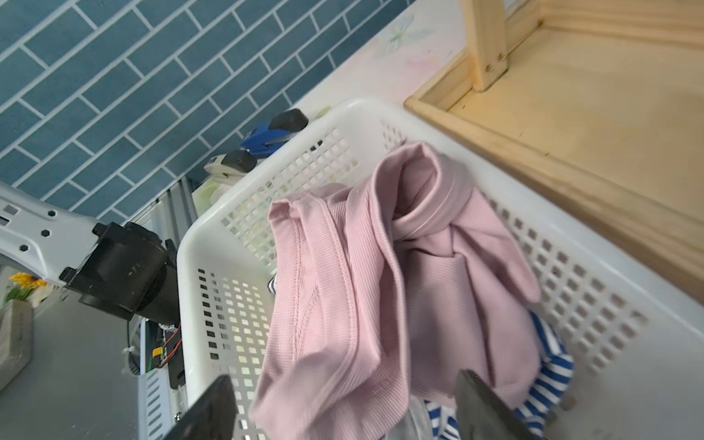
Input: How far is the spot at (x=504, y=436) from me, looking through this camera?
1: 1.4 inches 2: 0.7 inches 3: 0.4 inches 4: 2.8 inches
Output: 4: 2.8 inches
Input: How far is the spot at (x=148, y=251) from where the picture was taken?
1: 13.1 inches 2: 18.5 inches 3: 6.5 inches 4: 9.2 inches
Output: 1: 13.1 inches
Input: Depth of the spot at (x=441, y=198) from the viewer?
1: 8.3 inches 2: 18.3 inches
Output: 1: 8.3 inches
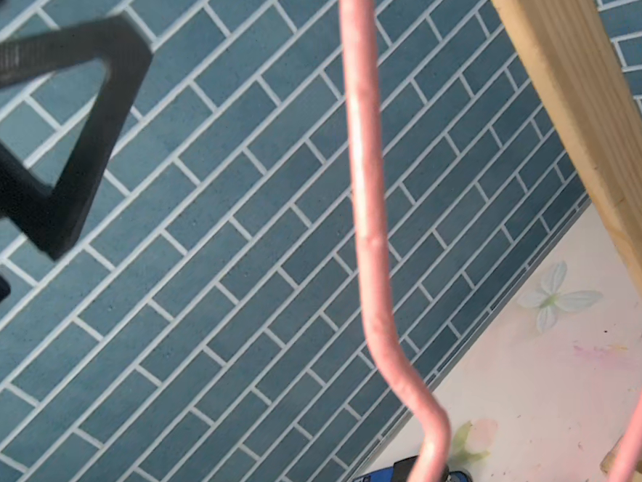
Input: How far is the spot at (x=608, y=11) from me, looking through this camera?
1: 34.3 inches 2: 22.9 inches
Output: 2: 22.9 inches
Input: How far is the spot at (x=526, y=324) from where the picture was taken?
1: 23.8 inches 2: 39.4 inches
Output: 1: 23.8 inches
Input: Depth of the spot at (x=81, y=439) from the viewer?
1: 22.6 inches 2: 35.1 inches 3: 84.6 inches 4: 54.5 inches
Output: 1: 22.6 inches
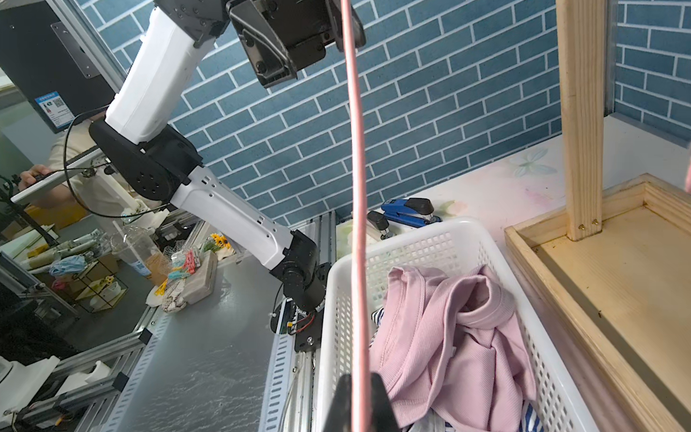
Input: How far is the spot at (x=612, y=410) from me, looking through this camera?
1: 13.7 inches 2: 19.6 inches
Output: 1: 13.7 inches
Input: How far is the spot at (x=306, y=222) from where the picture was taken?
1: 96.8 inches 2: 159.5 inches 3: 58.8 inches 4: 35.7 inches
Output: 4: 35.7 inches
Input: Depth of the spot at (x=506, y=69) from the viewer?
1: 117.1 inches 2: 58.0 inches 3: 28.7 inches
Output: 3: 28.7 inches
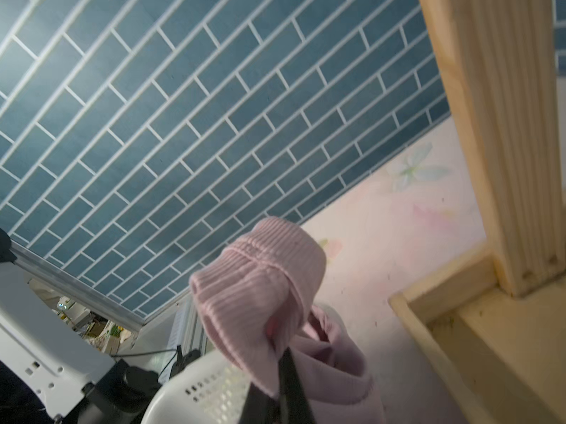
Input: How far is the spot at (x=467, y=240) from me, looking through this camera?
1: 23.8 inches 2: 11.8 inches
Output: 2: 11.8 inches
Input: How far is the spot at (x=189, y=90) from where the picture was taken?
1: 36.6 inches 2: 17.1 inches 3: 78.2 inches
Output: 2: 17.1 inches
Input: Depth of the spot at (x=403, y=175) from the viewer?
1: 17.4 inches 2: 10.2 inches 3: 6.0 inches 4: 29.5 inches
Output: 1: 17.4 inches
